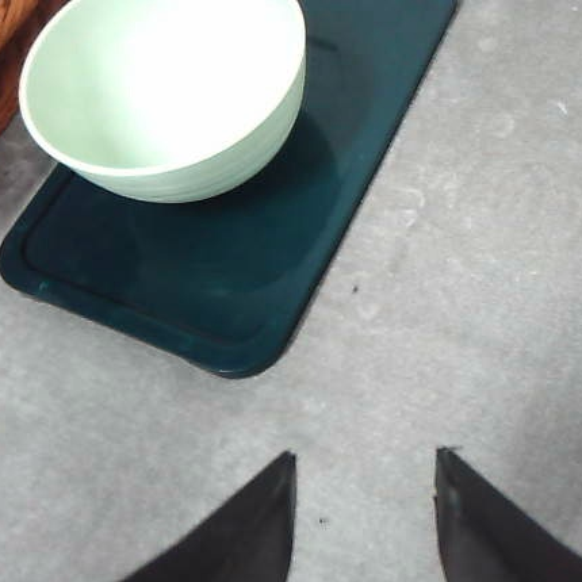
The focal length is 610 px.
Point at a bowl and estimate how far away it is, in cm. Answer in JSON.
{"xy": [167, 100], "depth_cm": 33.4}
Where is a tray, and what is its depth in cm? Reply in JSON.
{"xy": [211, 278], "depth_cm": 29.9}
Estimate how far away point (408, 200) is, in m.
0.31
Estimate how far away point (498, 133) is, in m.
0.32
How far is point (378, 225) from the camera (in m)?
0.30
